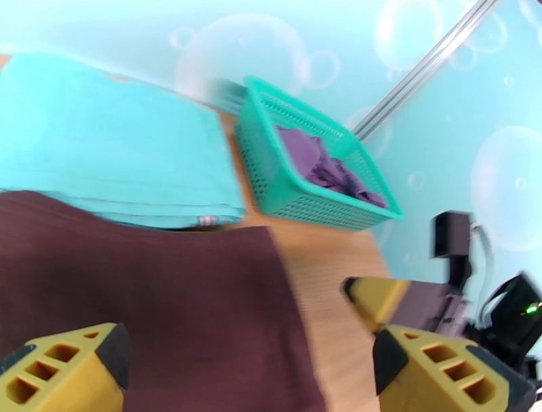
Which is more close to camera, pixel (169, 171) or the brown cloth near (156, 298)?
The brown cloth near (156, 298).
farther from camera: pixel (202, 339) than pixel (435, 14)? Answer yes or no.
No.
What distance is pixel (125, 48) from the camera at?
About 41.0cm.
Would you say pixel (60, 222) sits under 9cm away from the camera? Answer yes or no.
No.
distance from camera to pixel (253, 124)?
About 43.4cm.
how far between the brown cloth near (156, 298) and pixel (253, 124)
About 30.7cm.
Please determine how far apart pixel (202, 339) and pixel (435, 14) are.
About 82.0cm.
